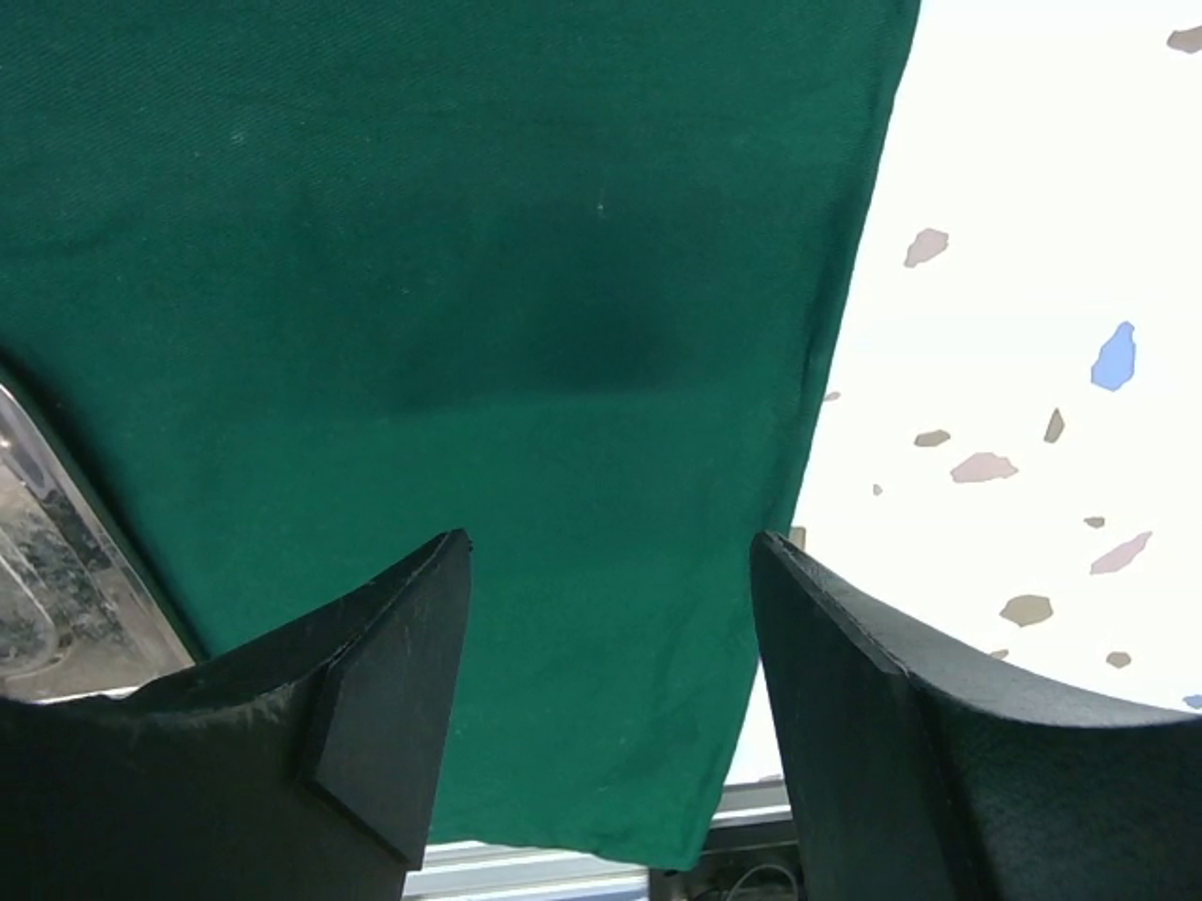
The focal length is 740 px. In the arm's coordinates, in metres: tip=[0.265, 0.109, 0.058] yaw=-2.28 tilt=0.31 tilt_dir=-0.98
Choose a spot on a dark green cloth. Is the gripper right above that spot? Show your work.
Dark green cloth: pixel (369, 276)
Going straight down, the gripper lands at: (594, 427)
Gap right in the picture ≈ -0.049 m
Gap up in the picture ≈ 0.042 m
Picture right, in the arm's axes = (cos(yaw), sin(yaw)) = (cos(-2.28), sin(-2.28)) = (-0.651, -0.759)
Picture up, in the arm's axes = (-sin(yaw), cos(yaw)) = (0.759, -0.651)
Move = gap right × picture right + gap up × picture up = -0.049 × (-0.651, -0.759) + 0.042 × (0.759, -0.651) = (0.064, 0.010) m
Target = tip + move = (0.265, 0.109) + (0.064, 0.010) = (0.329, 0.119) m
Distance to move = √(0.064² + 0.010²) = 0.065 m
Lined up (within 0.02 m)? 0.065 ≥ 0.02, so no
